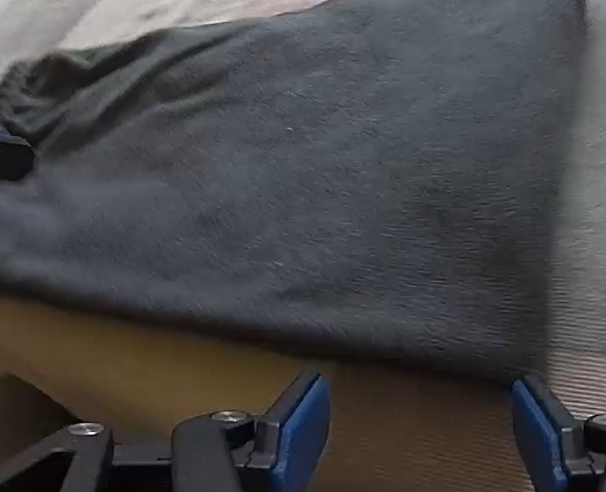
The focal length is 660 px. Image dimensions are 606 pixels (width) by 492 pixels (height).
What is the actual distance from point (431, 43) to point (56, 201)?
0.179m

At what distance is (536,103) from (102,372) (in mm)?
190

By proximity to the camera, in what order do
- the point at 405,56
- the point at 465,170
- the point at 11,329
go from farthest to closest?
1. the point at 11,329
2. the point at 405,56
3. the point at 465,170

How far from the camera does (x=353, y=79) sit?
257mm

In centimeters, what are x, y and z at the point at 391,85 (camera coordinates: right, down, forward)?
(3.3, -6.1, 24.4)

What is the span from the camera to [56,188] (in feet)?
0.972

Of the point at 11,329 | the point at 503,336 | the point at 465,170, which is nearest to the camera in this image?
the point at 503,336

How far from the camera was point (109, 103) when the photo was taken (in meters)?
0.318

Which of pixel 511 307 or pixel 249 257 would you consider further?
pixel 249 257

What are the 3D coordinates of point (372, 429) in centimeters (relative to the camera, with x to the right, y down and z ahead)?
(1.9, 5.4, 18.8)

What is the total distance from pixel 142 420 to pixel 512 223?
0.147 meters

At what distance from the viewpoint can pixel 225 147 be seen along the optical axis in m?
0.261

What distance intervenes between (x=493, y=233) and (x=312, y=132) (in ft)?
0.288

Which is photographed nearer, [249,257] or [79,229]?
[249,257]

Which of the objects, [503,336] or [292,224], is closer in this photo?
[503,336]

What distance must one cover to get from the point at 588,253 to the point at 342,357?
0.083 meters

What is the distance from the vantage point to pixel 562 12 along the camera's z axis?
0.764 ft

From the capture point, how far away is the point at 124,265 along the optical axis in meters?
0.238

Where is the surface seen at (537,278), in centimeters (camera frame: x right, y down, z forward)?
(6.4, 0.9, 17.4)

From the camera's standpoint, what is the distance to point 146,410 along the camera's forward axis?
230 millimetres

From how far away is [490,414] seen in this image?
173 mm

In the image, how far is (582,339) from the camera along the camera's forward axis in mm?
172

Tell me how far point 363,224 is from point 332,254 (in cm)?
1.4
